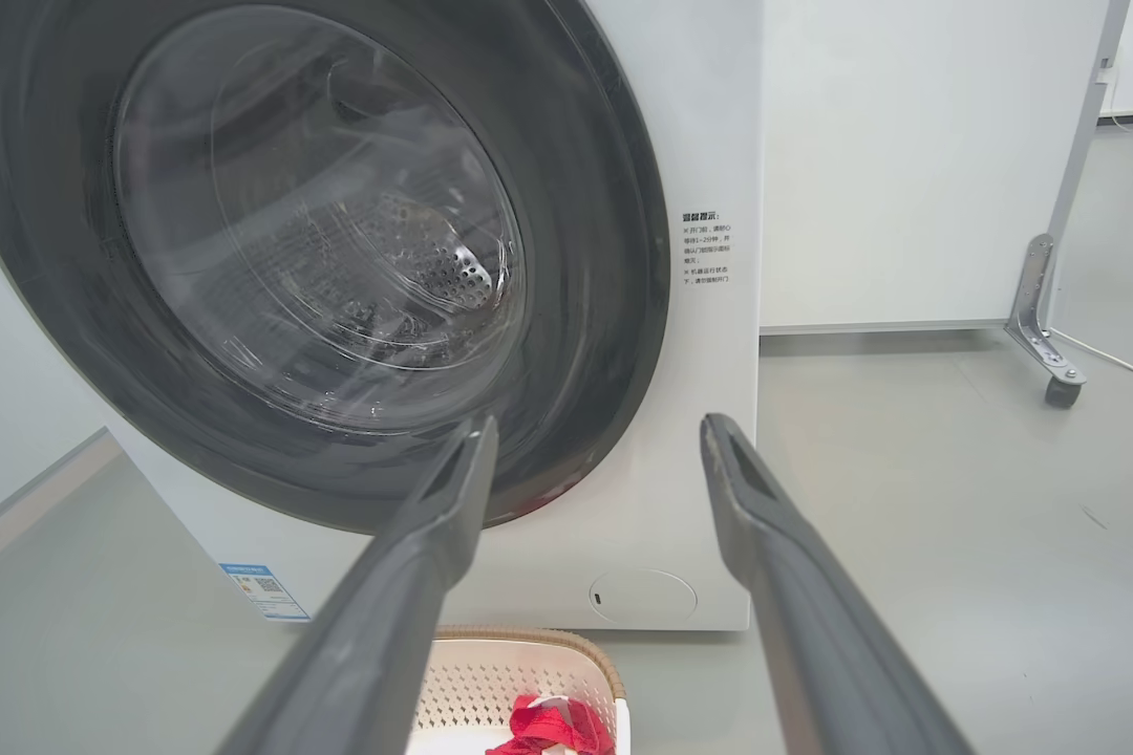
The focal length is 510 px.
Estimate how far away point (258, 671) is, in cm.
64.7
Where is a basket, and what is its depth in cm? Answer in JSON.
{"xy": [493, 664], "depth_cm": 51.0}
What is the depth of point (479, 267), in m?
0.408
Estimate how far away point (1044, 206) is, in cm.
85.9
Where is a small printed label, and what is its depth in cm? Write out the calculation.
Location: (707, 234)
Opposite edges: (706, 212), (706, 284)
Size in pixels = 284 − 212 = 72 px
True size ≈ 4.8 cm
Distance from the camera = focal length × true size ÷ size in pixels = 510 × 4.8 ÷ 72 = 34.0 cm
